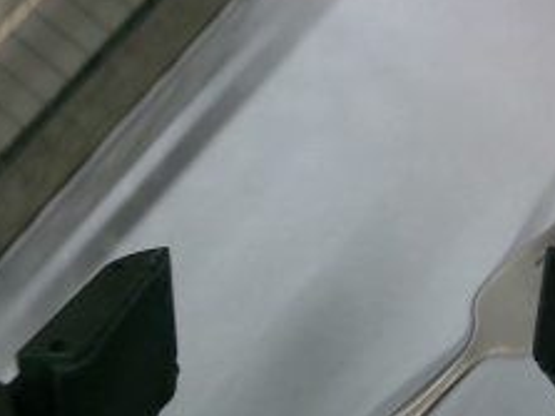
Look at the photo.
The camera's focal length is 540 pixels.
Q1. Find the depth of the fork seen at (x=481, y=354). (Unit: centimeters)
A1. 14.5 centimeters.

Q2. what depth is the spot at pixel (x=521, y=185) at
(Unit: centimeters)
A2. 15.6 centimeters.

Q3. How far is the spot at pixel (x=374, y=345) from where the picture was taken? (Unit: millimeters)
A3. 149 millimeters.

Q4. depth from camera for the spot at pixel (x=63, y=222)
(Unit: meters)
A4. 0.167 meters.

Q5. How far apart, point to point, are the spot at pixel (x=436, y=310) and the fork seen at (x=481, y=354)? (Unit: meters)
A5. 0.017 meters.

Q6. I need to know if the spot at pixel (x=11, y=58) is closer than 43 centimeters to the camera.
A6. Yes.

